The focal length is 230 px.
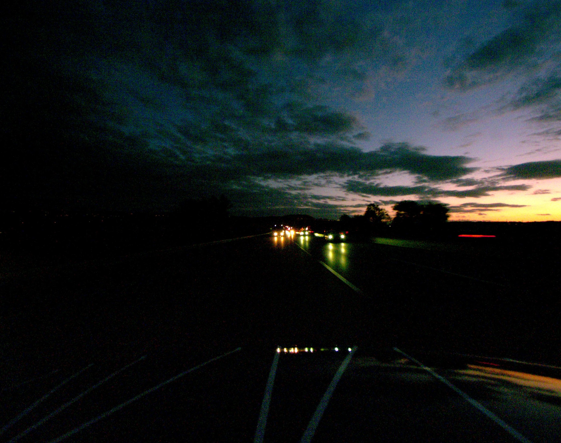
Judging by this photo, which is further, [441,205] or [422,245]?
[441,205]

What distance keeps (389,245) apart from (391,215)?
59.3 meters

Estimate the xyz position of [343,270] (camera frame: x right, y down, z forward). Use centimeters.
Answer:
(253, 199, 895)

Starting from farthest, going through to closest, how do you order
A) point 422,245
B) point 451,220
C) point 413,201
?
1. point 413,201
2. point 451,220
3. point 422,245

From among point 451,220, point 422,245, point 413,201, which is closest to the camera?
point 422,245

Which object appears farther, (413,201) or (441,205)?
(413,201)

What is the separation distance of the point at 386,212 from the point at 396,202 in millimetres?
13891

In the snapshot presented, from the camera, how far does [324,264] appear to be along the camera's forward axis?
411 inches

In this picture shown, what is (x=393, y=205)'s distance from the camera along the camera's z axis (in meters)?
60.6

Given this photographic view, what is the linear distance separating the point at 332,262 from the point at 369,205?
245 feet

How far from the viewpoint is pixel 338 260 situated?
1176 cm

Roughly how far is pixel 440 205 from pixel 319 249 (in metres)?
41.3

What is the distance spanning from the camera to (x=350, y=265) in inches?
398

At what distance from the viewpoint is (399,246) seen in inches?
733

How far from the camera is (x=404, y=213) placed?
57990mm

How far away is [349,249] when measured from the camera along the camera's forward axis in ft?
59.9

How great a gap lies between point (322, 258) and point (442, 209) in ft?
150

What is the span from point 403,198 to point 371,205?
18865 mm

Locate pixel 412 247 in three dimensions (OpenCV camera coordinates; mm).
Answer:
(9876, 2011, 16781)

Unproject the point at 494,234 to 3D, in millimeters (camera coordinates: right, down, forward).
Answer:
(18911, 1195, 19887)

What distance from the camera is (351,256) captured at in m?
13.5

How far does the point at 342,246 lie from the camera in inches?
853
